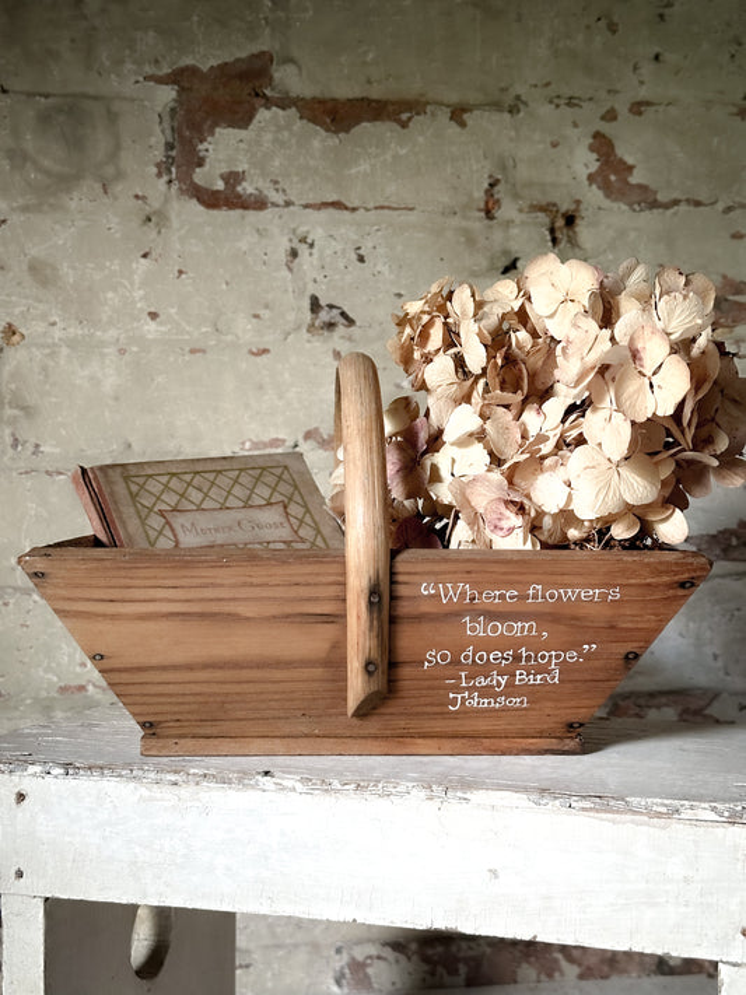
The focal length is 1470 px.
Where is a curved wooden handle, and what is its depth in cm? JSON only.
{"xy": [366, 529], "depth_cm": 83.3}
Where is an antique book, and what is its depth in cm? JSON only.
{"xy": [207, 503], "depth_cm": 92.4}
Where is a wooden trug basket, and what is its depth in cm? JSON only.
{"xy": [361, 627], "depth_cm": 85.1}
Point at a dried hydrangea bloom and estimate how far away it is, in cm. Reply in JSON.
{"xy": [561, 407], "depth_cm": 85.6}
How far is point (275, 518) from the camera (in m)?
0.937
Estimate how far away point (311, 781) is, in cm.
85.2
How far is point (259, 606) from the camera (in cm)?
86.2
